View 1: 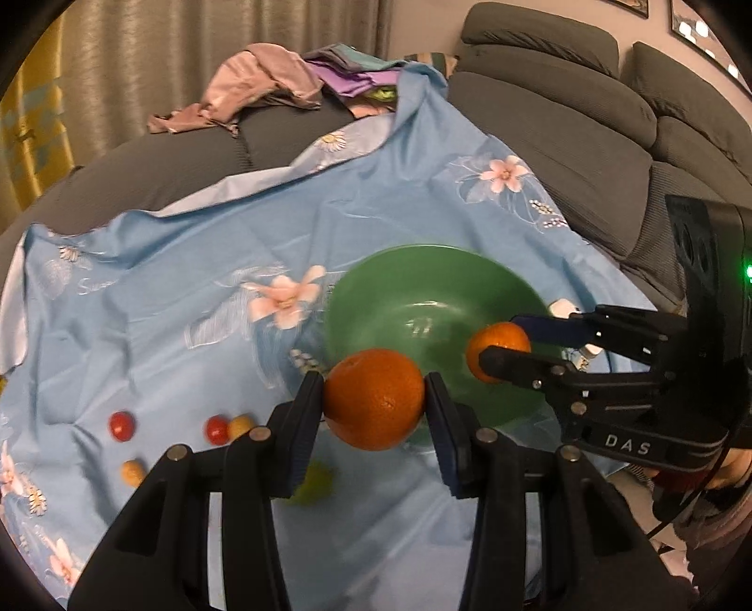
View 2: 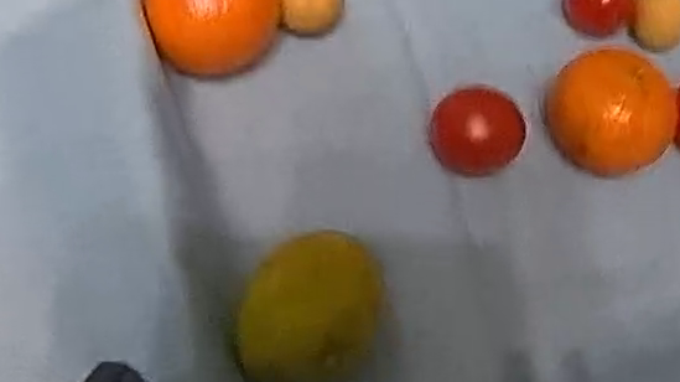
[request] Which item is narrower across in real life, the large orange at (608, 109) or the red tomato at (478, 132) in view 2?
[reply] red tomato
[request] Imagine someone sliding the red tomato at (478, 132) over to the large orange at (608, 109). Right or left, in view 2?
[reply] right
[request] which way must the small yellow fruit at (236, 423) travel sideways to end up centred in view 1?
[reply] right
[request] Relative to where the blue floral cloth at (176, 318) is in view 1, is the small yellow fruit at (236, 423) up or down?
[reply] down
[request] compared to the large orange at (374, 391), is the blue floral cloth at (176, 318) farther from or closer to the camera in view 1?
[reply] farther
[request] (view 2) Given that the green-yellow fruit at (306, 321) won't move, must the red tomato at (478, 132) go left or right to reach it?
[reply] left
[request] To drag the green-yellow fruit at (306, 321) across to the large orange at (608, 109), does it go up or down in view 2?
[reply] up
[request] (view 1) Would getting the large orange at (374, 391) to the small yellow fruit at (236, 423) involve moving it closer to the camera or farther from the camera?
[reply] farther
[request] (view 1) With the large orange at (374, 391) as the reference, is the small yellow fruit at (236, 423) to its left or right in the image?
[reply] left
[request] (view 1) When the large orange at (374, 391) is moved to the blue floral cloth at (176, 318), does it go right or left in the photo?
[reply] left
